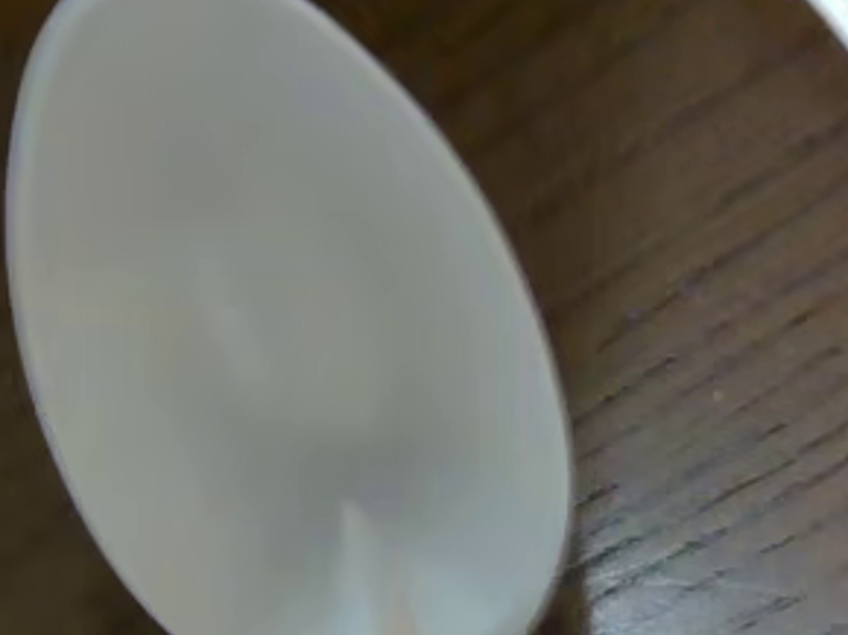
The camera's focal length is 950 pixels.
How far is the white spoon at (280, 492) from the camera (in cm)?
8.5
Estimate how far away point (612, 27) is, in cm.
7.0
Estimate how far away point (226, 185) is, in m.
0.074
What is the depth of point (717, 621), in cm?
8.9
